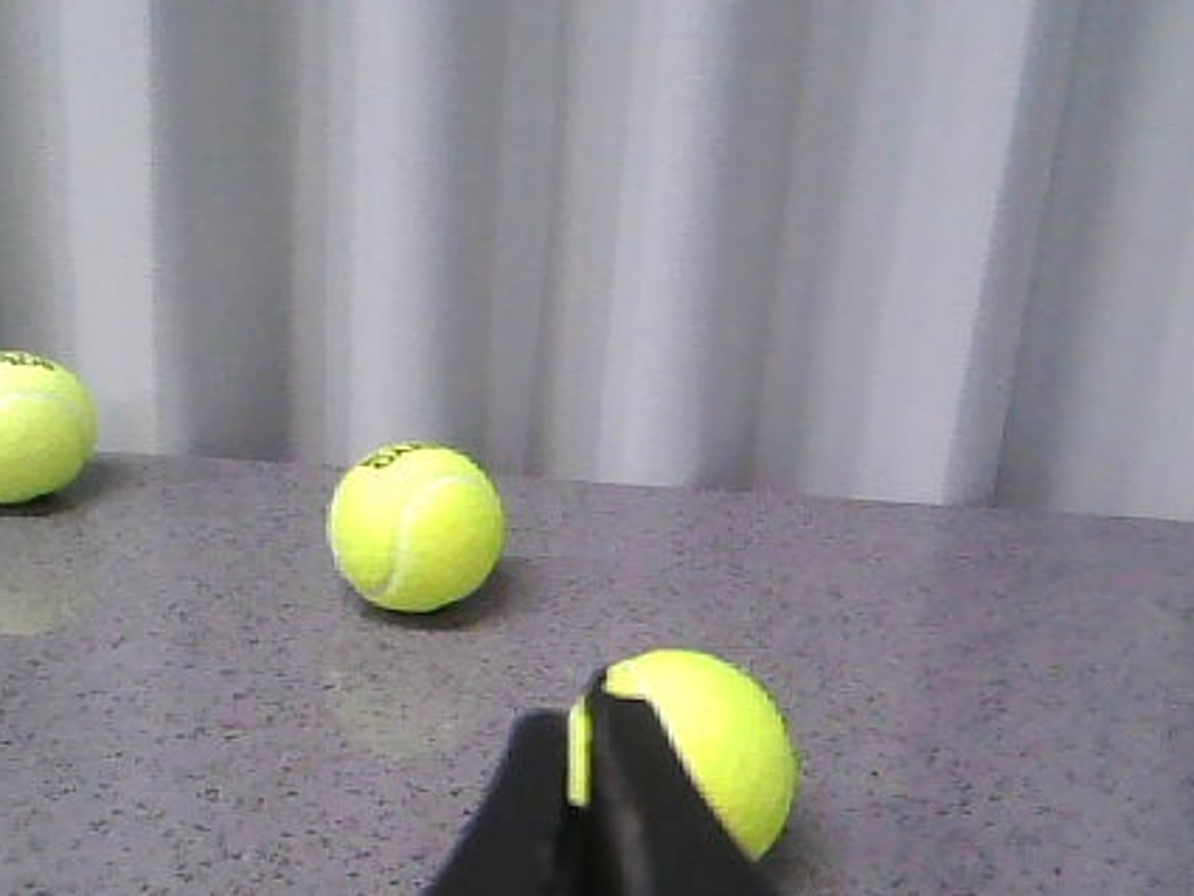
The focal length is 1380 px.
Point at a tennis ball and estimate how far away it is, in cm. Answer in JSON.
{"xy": [417, 515], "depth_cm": 51.5}
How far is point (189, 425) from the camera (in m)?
0.690
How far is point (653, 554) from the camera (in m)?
0.618
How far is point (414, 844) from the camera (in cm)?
41.1
